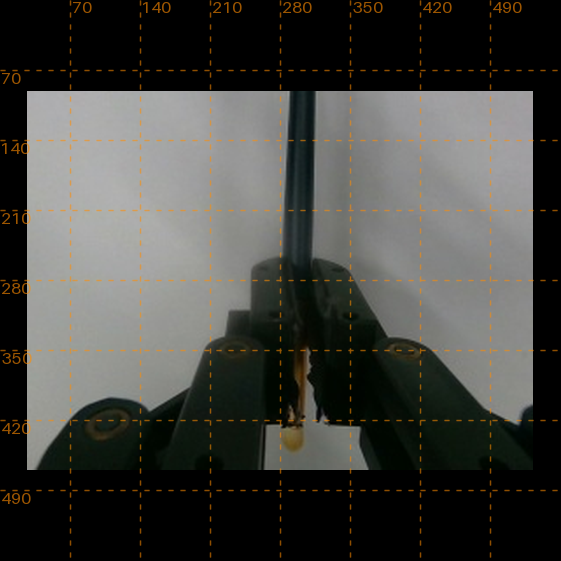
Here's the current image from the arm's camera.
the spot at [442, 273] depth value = 144 mm.
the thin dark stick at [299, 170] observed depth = 89 mm.
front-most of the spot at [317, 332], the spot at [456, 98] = The spot at [317, 332].
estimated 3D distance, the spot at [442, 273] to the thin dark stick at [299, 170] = 82 mm.
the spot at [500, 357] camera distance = 147 mm.
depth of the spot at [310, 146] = 89 mm.
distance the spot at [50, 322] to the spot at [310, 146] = 115 mm.
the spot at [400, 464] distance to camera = 63 mm.
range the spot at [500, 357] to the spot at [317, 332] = 100 mm.
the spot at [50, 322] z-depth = 137 mm.
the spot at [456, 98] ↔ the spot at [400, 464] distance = 133 mm.
